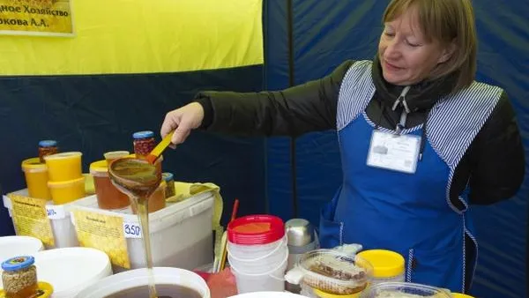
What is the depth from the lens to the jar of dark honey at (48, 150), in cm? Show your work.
Opposite edges: (44, 140), (44, 162)
True span across the view: about 6.5 cm
Span in pixels = 162 - 140 = 22 px
Focal length: about 450 px
Depth = focal length * true span / span in pixels = 450 * 6.5 / 22 = 133.0 cm
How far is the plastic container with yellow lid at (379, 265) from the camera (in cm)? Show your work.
Opposite edges: (358, 256), (403, 256)
True span across the view: about 8.6 cm
Span in pixels = 403 - 358 = 45 px
Depth = focal length * true span / span in pixels = 450 * 8.6 / 45 = 86.0 cm
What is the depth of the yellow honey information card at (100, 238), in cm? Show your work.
Opposite edges: (72, 209), (129, 268)
True span across the view: about 20.3 cm
Span in pixels = sqrt((129 - 72)^2 + (268 - 209)^2) = 82 px
Depth = focal length * true span / span in pixels = 450 * 20.3 / 82 = 111.4 cm
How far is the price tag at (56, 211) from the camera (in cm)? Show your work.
Opposite edges: (46, 211), (66, 211)
True span across the view: about 5.2 cm
Span in pixels = 66 - 46 = 20 px
Depth = focal length * true span / span in pixels = 450 * 5.2 / 20 = 117.0 cm
